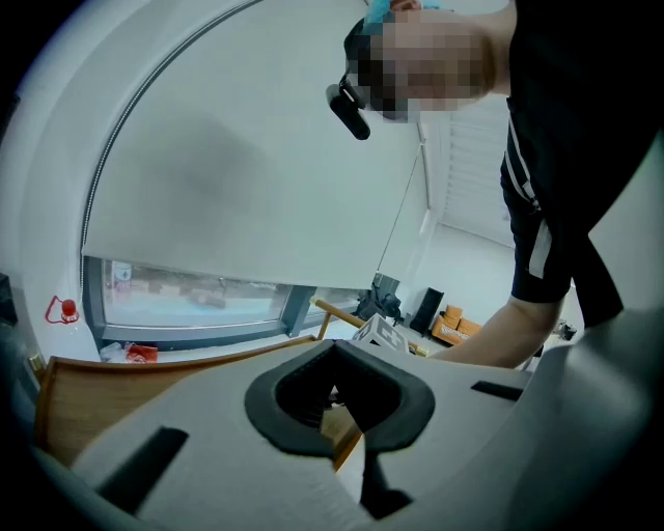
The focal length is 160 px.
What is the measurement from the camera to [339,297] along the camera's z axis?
154.3cm

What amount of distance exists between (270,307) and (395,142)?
1.517 m

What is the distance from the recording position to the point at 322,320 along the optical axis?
1.173 meters

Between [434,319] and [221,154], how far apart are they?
410.7 cm

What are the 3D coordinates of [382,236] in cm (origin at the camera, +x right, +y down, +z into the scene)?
(44.7, -25.3, 131.5)

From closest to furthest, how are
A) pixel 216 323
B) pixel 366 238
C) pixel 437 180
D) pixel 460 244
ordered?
1. pixel 216 323
2. pixel 366 238
3. pixel 437 180
4. pixel 460 244

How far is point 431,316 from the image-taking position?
2906 millimetres

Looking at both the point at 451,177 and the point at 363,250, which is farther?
the point at 451,177

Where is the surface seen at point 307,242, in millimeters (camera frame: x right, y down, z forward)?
(-103, -104, 673)

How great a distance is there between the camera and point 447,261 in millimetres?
3399

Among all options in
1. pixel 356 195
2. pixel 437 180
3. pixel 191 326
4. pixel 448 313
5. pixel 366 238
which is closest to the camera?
pixel 191 326

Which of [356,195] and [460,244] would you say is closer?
[356,195]

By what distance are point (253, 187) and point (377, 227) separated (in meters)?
0.965

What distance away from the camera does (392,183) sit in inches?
45.47

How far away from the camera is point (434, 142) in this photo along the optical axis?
56.68 inches

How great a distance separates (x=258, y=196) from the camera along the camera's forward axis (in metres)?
0.443

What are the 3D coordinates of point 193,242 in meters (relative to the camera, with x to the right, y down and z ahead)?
(-0.371, -0.064, 0.338)

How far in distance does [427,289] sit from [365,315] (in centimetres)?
245.5

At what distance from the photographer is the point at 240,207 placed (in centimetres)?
41.2

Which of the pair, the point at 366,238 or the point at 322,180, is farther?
the point at 366,238

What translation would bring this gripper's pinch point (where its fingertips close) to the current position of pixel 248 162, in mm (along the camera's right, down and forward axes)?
(-250, -357, 266)

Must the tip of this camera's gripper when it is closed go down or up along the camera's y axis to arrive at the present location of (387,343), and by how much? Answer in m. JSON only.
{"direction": "down", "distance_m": 0.037}

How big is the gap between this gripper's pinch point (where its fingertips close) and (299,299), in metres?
0.795

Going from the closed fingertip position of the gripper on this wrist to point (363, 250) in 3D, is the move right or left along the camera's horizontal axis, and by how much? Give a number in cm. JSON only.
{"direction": "right", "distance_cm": 22.9}

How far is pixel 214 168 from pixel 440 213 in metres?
4.171

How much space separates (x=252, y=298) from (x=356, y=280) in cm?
74.8

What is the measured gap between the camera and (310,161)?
534 mm
